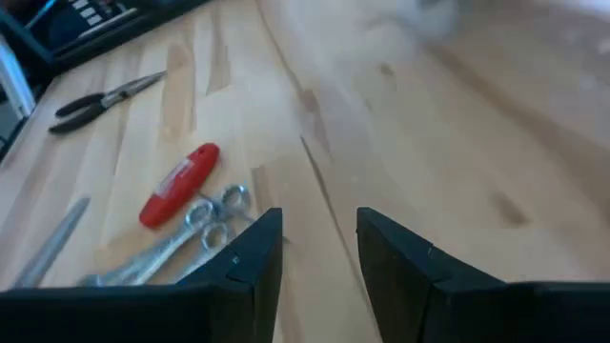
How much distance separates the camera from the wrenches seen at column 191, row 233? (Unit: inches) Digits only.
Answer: 7.8
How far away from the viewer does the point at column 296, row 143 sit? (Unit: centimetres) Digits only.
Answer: 23.1
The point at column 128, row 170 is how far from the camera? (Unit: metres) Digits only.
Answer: 0.281
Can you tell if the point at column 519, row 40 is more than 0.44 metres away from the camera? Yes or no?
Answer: No.
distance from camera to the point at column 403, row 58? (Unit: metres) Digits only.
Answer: 0.252
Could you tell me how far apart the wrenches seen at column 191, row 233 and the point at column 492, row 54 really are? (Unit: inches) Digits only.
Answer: 9.6
